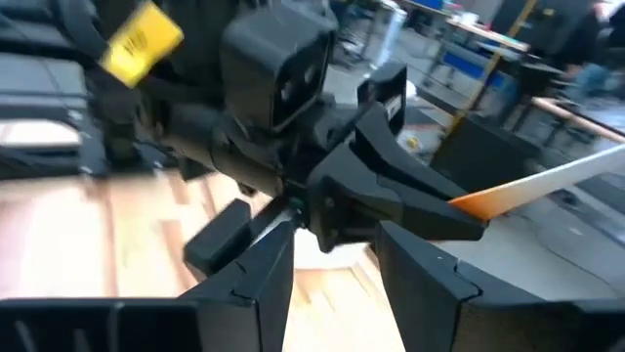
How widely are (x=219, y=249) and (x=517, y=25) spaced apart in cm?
303.9

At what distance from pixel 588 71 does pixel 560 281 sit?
4.970 ft

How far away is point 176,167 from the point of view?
604 mm

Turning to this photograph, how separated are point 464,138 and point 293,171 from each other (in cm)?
232.3

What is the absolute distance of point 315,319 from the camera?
428 mm

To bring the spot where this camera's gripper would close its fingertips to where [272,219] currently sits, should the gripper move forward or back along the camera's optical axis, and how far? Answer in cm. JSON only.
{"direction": "forward", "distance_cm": 4.9}

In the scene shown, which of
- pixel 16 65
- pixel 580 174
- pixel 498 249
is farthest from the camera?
pixel 498 249

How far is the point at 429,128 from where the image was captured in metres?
3.337

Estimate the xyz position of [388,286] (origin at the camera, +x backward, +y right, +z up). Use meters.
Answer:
(-0.095, 0.023, -0.032)

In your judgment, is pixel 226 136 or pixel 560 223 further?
pixel 560 223

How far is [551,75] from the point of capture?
2.424 meters

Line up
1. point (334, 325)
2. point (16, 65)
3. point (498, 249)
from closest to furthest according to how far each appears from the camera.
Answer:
1. point (334, 325)
2. point (16, 65)
3. point (498, 249)

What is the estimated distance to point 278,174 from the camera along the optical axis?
6.48 inches

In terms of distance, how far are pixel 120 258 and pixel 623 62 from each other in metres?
3.191

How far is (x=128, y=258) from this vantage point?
16.80 inches

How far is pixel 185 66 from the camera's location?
7.64 inches

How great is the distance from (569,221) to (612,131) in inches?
32.23

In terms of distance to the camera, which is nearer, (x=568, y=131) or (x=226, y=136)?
(x=226, y=136)

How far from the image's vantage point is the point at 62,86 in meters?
0.728

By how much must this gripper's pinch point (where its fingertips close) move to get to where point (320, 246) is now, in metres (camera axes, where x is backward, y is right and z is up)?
(-0.062, -0.005, -0.019)

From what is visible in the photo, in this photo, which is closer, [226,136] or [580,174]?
[580,174]

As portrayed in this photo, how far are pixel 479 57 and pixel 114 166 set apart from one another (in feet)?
14.160

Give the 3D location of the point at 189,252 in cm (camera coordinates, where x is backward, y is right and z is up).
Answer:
(-12.3, -4.7, -2.9)

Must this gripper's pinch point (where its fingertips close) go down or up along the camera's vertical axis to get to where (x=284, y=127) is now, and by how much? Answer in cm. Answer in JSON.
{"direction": "up", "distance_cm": 4.6}

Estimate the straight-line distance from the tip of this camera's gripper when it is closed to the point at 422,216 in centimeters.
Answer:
5.4

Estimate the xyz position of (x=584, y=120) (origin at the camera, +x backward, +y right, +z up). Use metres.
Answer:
(-1.996, 1.745, 0.364)

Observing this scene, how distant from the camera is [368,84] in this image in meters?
0.203
